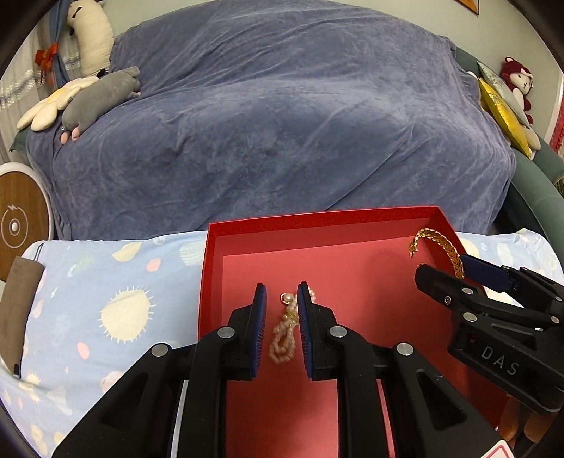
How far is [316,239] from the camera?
21.2 centimetres

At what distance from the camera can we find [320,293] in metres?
0.191

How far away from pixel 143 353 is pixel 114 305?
6.4 centimetres

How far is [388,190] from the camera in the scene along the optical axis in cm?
62.1

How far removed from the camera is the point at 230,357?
0.066 metres

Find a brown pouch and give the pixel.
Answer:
(17, 310)

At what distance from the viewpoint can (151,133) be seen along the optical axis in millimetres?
507

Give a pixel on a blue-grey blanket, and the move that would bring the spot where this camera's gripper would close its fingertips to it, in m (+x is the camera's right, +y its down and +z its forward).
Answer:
(282, 123), offset (-0.003, -0.332, 0.392)

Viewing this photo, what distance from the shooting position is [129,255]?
0.205 m

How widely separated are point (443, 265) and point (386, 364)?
0.187 metres

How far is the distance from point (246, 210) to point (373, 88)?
0.665 metres

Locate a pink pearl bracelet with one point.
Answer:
(283, 335)

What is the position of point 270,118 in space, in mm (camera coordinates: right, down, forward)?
(-34, -312, 515)

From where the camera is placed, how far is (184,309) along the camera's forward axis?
17.8 centimetres

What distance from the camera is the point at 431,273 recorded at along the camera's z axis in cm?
11.4

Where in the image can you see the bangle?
(441,247)

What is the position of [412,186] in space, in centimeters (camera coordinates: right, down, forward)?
(42.3, -16.3, 61.1)

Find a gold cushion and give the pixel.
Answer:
(503, 116)

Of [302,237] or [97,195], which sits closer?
[302,237]

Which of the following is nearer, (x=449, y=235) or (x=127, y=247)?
(x=449, y=235)

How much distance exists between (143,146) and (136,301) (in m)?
0.552

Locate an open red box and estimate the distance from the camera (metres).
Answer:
(246, 229), 0.193 metres
